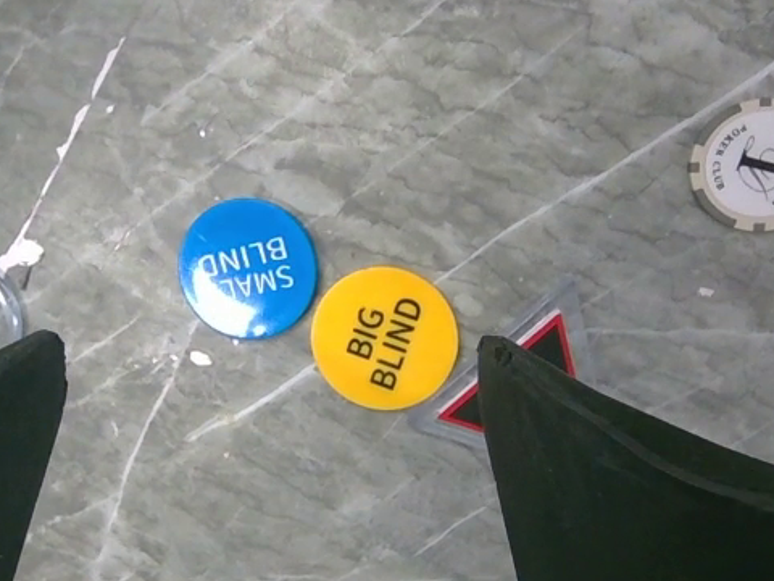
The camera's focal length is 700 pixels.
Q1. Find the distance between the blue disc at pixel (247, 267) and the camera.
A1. 24.5 centimeters

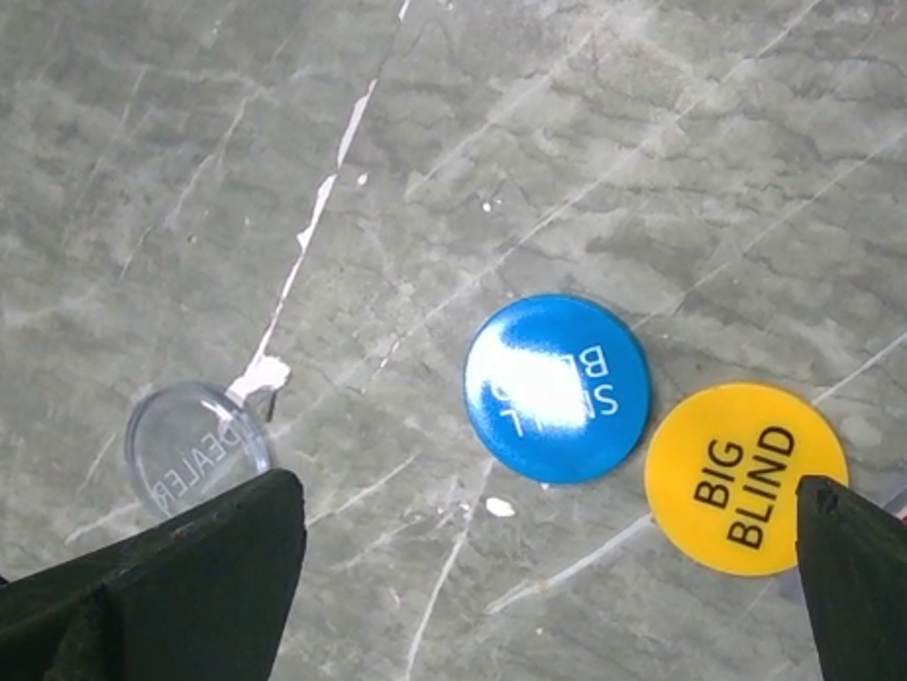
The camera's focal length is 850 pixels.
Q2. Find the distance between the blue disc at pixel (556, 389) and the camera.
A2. 22.0 centimeters

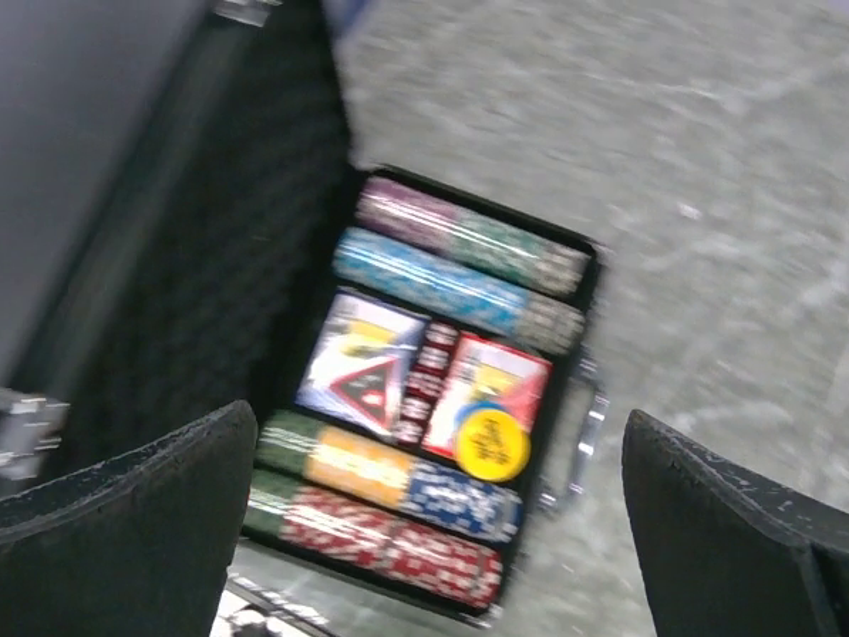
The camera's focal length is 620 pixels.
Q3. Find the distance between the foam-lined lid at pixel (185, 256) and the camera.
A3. 27.6 centimeters

